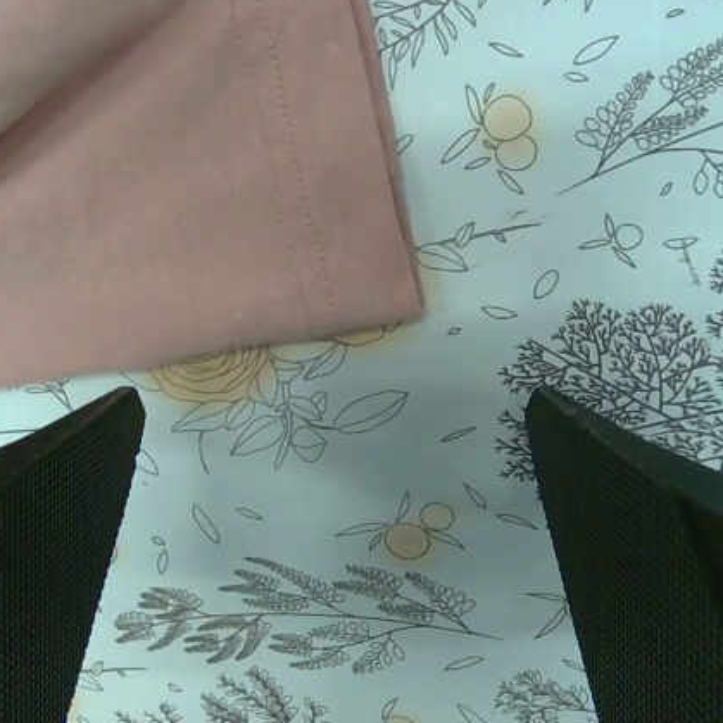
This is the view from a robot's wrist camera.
Relative to the jaws, the side-to-side position of the pink cloth at pixel (x=90, y=144) is 0.06m to the left.
